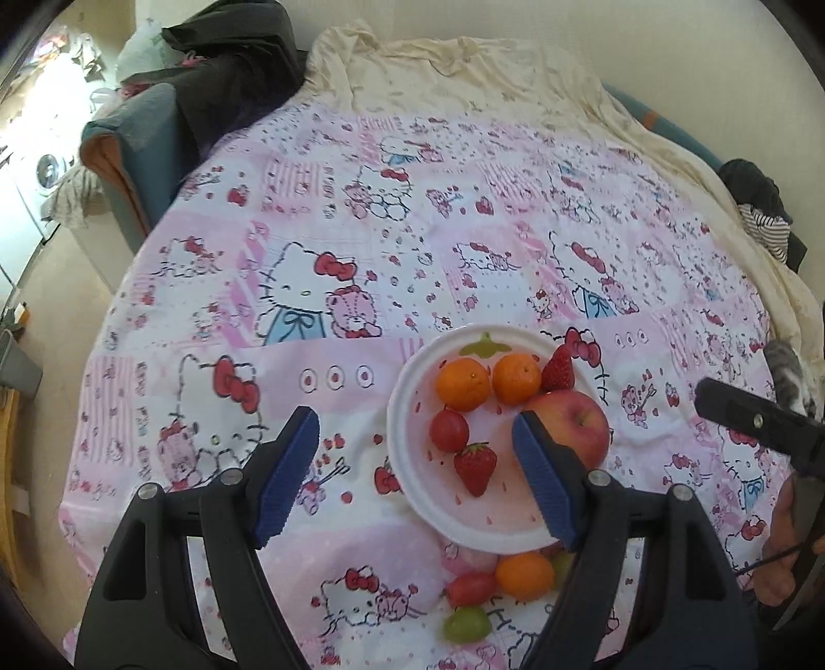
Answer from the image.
Input: Quick check: width of the orange located at x=462, y=382? Use centimetres.
Output: 4.3 cm
Input: Which is nearer in depth, the small red tomato located at x=448, y=429 or the pink cartoon-print sheet located at x=325, y=243?
Output: the small red tomato
Input: Say the depth of the orange located at x=462, y=382. Use centimetres.
Output: 24.2 cm
